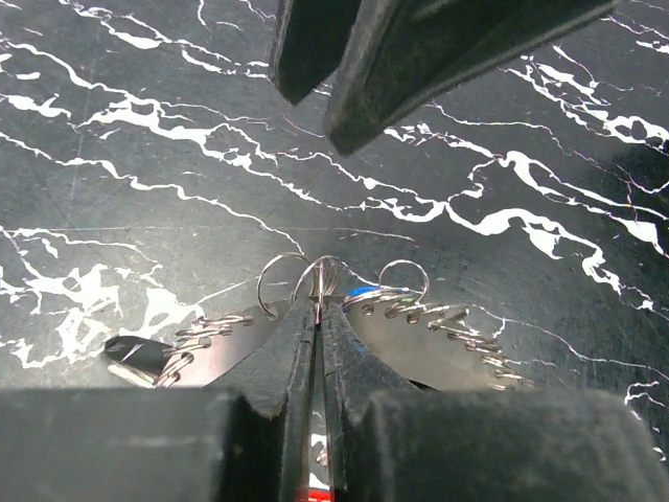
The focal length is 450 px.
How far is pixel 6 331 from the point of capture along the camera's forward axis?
0.613 ft

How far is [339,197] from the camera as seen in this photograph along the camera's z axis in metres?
0.24

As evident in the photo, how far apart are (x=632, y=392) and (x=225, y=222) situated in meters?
0.21

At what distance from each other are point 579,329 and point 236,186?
0.608ft

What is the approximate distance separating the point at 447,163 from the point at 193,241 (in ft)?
0.48

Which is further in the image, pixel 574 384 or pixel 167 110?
pixel 167 110

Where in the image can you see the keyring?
[312,269]

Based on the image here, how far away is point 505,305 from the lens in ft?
0.73

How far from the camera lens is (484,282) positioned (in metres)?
0.23

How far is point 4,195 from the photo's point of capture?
0.703 ft

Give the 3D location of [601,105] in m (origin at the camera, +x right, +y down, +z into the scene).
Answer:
(0.174, -0.095, 0.296)

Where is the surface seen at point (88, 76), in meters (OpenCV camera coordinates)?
(-0.140, -0.099, 0.253)

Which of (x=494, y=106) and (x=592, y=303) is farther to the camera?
(x=494, y=106)

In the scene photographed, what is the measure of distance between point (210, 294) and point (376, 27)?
14.4 cm

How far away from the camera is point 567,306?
0.23 m

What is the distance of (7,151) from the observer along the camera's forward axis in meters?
0.23

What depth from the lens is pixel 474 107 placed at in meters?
0.28

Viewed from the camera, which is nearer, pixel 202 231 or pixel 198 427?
pixel 198 427
